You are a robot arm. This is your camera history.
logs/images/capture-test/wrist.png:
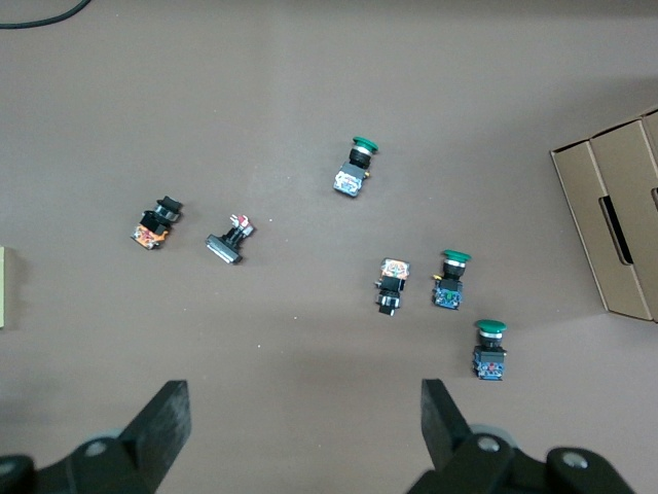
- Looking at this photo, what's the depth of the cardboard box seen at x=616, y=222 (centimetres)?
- About 48.0 centimetres
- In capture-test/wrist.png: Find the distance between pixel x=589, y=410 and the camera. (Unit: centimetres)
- About 56.2 centimetres
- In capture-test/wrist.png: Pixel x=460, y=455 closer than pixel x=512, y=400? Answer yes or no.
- Yes
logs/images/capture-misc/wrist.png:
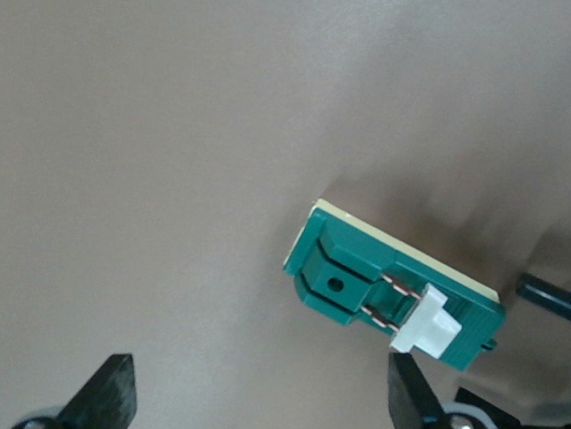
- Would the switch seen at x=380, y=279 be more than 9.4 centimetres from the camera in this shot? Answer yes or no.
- Yes
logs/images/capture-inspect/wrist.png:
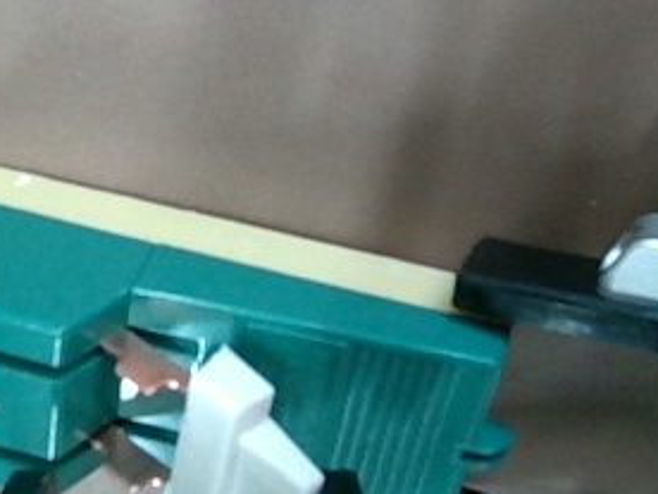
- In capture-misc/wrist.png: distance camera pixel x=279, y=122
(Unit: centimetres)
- About 25.6 centimetres
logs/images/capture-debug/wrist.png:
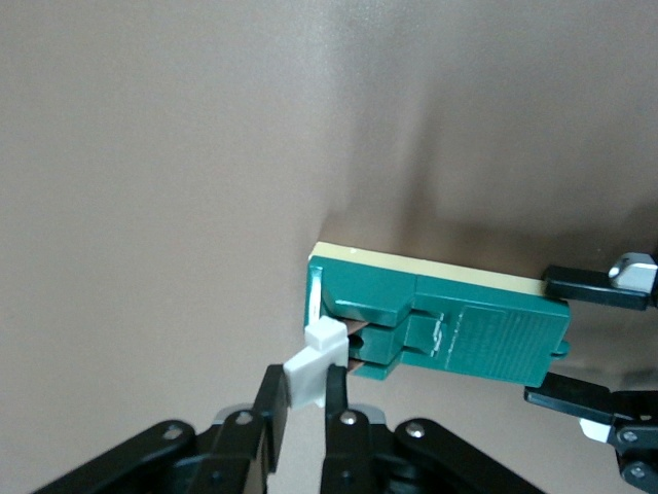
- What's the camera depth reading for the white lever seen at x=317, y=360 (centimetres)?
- About 15.4 centimetres
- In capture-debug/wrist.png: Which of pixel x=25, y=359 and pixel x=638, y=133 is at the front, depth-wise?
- Pixel x=638, y=133
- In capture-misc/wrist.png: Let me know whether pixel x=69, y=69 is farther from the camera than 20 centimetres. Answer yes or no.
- Yes
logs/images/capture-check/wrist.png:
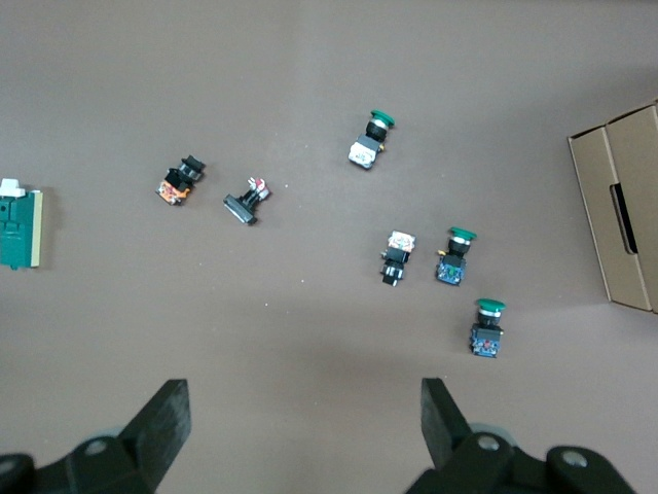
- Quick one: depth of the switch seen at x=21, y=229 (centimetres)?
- About 61.1 centimetres
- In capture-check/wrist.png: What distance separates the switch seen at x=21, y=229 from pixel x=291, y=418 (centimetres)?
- About 51.3 centimetres
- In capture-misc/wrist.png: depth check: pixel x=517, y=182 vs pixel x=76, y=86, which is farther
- Pixel x=76, y=86
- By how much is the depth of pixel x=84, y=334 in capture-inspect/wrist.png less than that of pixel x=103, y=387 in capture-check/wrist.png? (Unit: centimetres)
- 49.3 centimetres
